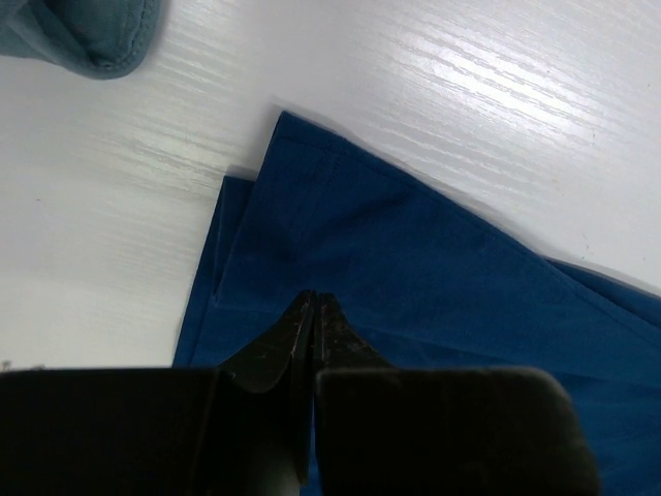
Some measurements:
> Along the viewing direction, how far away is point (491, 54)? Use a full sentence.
The camera is separated from point (491, 54) by 144 mm.
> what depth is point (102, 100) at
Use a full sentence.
The estimated depth of point (102, 100) from the camera is 138 mm.
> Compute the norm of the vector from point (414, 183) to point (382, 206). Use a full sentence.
The vector from point (414, 183) to point (382, 206) has a length of 16 mm.
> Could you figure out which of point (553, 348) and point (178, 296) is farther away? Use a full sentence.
Between point (553, 348) and point (178, 296), the object deeper in the scene is point (553, 348).
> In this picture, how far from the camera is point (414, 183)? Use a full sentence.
Looking through the camera, point (414, 183) is about 165 mm away.
